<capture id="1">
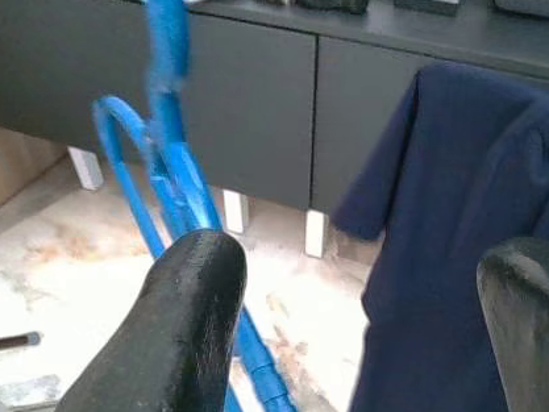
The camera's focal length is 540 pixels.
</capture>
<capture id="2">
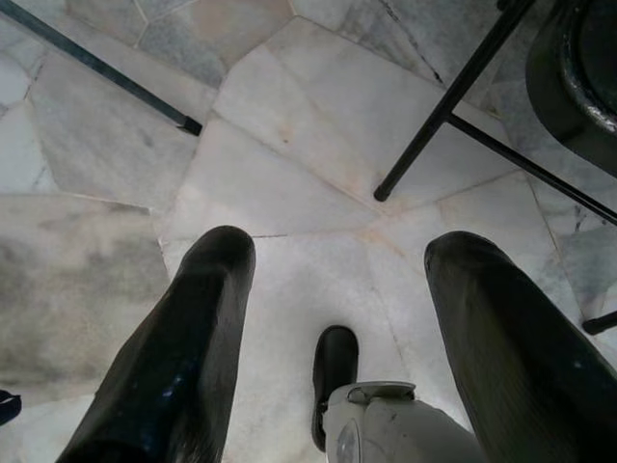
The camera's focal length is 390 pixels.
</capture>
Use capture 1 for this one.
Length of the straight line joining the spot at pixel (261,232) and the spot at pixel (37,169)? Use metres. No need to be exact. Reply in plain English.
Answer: Measured in 3D, the distance from the spot at pixel (261,232) to the spot at pixel (37,169) is 0.6 metres.
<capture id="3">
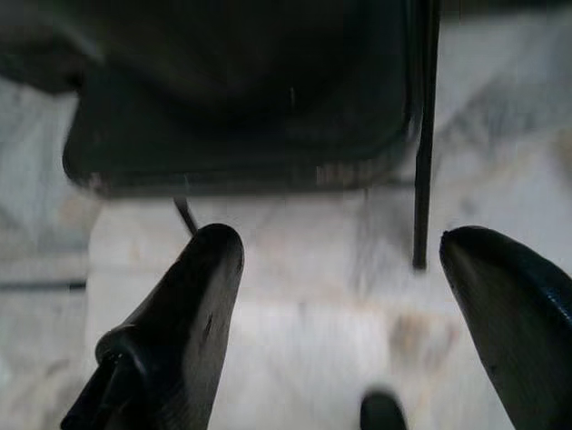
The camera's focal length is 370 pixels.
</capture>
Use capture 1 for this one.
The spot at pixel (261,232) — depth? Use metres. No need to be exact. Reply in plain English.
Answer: Measured from the camera, the spot at pixel (261,232) is 1.2 metres away.
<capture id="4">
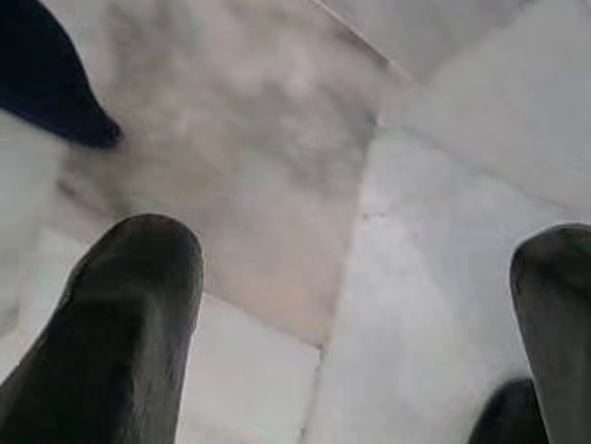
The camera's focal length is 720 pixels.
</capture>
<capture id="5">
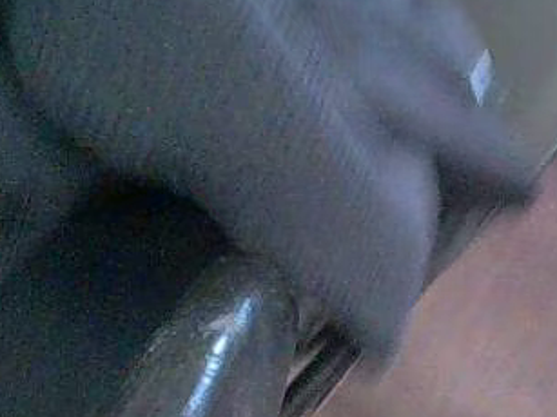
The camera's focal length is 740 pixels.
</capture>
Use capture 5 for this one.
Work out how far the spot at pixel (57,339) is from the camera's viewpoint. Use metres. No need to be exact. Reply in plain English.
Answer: From the lens, the spot at pixel (57,339) is about 0.1 metres away.
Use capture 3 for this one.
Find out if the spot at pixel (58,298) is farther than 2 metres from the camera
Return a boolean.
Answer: false
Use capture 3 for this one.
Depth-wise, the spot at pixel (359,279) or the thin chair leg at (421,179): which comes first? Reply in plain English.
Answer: The spot at pixel (359,279) and the thin chair leg at (421,179) differ in depth, and the closer of them is the thin chair leg at (421,179).
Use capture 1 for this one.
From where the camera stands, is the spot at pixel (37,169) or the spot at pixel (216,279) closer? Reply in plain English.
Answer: Depth-wise, of the spot at pixel (37,169) and the spot at pixel (216,279), the nearer is the spot at pixel (216,279).
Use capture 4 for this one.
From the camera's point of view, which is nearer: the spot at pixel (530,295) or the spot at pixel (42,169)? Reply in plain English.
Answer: Of the spot at pixel (530,295) and the spot at pixel (42,169), the lower depth value goes to the spot at pixel (530,295).
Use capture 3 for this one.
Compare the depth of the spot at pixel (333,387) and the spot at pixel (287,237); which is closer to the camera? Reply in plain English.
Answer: Of the spot at pixel (333,387) and the spot at pixel (287,237), the lower depth value goes to the spot at pixel (333,387).
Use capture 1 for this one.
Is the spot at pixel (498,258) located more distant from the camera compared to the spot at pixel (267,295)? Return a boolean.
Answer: false
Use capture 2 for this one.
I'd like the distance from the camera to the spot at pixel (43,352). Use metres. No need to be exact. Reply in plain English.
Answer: The estimated depth of the spot at pixel (43,352) from the camera is 0.6 metres.
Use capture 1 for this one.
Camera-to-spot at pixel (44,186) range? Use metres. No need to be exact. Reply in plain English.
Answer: The camera's distance to the spot at pixel (44,186) comes out to 1.4 metres.
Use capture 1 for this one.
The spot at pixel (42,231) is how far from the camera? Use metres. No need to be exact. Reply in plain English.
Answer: Looking through the camera, the spot at pixel (42,231) is about 1.2 metres away.
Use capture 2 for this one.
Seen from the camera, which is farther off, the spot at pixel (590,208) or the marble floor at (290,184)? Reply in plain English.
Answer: When the spot at pixel (590,208) and the marble floor at (290,184) are compared by camera distance, the farther is the marble floor at (290,184).
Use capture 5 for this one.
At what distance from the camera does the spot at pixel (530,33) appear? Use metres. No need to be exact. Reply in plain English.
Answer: From where the picture was taken, the spot at pixel (530,33) is about 0.4 metres away.
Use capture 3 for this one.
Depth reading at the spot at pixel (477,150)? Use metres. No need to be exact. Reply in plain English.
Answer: From where the picture was taken, the spot at pixel (477,150) is about 0.7 metres away.
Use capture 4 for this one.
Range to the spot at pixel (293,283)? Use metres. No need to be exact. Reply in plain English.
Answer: In camera coordinates, the spot at pixel (293,283) has a depth of 0.7 metres.
